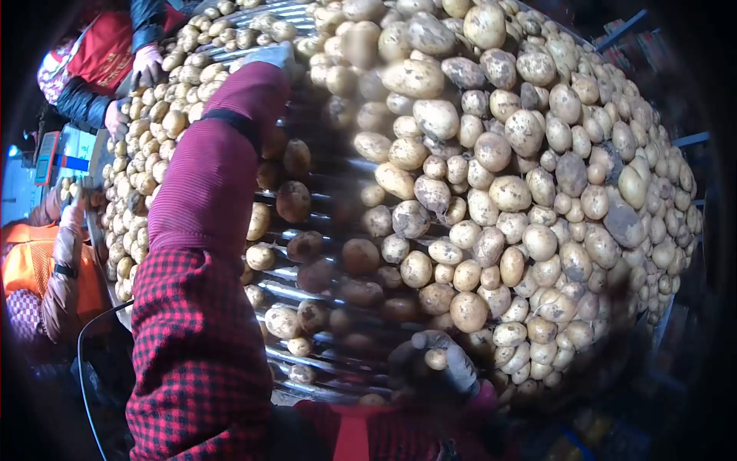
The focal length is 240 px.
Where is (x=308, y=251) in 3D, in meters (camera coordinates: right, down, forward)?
(-0.071, 0.024, 0.307)

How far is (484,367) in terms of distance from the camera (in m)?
0.294

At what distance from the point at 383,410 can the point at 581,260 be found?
0.313m

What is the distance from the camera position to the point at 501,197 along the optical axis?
0.837 feet

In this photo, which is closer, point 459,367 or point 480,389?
point 459,367

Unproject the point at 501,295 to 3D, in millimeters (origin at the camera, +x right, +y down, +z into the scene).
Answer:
(196, 88, 285)

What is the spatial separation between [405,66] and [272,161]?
0.230 meters

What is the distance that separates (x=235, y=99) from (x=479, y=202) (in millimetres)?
325

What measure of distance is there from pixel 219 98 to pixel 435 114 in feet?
0.807

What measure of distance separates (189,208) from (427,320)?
31.5 cm

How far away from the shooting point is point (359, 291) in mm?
301

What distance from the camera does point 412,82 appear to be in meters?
0.225

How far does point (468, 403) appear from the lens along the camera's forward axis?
245 millimetres

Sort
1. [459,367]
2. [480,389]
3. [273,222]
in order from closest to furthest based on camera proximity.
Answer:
[459,367] → [480,389] → [273,222]

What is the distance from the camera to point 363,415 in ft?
0.645

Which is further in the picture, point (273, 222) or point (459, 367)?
point (273, 222)

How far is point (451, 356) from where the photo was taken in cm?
21.6

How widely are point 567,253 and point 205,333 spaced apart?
0.384 metres

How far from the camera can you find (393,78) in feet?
0.766

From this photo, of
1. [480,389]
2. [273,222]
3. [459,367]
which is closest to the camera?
[459,367]

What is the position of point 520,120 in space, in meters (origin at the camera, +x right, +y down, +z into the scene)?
(0.179, -0.128, 0.202)

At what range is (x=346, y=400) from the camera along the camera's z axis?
35.4 centimetres
